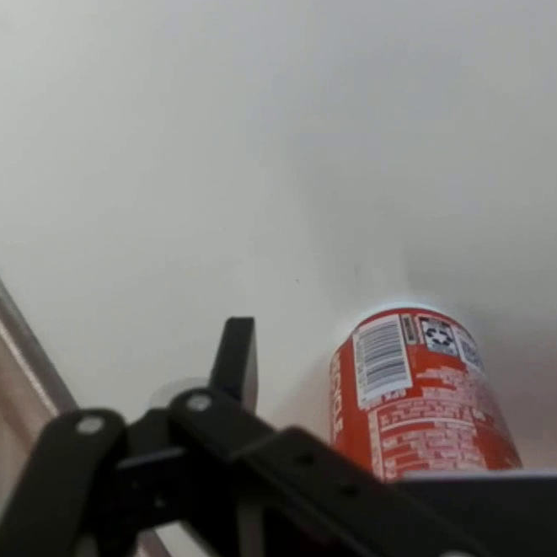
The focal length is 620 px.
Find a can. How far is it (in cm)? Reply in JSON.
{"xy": [415, 393], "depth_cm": 18.2}
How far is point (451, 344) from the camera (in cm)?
20.8
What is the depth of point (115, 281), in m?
0.227
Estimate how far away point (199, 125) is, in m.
0.198
